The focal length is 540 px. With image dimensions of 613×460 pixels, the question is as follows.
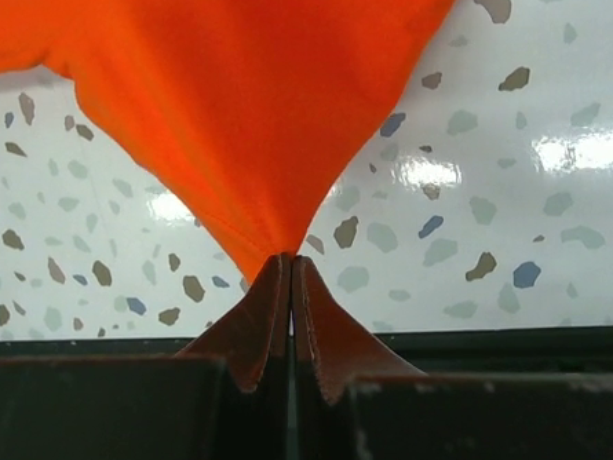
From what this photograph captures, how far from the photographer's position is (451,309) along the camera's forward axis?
0.30 m

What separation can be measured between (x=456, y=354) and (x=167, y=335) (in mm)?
189

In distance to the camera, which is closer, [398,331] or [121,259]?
[398,331]

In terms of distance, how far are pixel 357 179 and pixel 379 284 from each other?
6.2 centimetres

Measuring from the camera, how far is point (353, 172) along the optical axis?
0.29 meters

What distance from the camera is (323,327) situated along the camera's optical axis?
9.3 centimetres

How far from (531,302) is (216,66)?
198mm

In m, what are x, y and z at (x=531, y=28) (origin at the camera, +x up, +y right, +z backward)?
(0.092, 0.102, -0.242)

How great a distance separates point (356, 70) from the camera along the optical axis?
0.779 ft

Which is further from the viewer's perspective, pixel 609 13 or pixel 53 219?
pixel 53 219

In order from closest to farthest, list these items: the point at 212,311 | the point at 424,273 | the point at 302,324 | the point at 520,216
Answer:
1. the point at 302,324
2. the point at 520,216
3. the point at 424,273
4. the point at 212,311

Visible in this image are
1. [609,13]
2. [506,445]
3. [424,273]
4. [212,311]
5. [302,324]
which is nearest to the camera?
[506,445]

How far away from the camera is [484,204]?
27.6cm

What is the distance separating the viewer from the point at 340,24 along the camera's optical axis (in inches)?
9.50

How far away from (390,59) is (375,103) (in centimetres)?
2.1

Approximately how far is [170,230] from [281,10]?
0.523 feet

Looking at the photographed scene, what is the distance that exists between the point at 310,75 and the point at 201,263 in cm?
15.6

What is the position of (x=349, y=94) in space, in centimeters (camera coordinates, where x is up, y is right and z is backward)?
(5.9, 1.9, -23.4)

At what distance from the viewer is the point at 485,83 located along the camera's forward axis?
256 millimetres

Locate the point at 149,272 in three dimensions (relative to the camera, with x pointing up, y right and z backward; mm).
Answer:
(-27, -103, -356)

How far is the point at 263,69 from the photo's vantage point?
0.23 meters

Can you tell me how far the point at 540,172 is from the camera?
0.860 feet

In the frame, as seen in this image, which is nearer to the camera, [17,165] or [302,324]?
[302,324]
